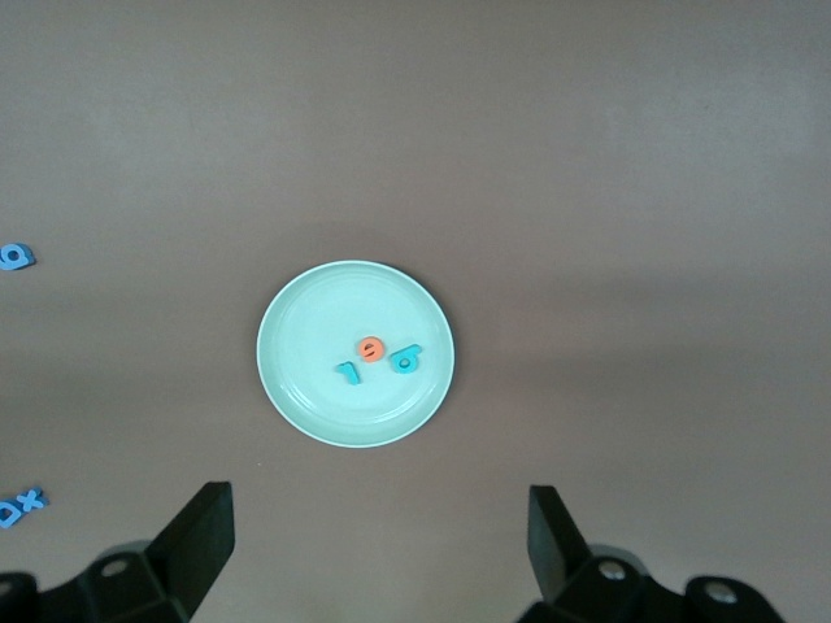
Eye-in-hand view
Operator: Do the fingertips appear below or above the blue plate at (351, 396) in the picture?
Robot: Below
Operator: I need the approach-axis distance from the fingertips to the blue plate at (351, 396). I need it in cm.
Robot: About 37.0 cm
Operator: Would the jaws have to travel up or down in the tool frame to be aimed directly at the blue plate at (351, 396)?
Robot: Down
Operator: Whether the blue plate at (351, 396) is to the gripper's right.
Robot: No
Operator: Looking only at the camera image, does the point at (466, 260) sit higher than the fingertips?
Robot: Yes
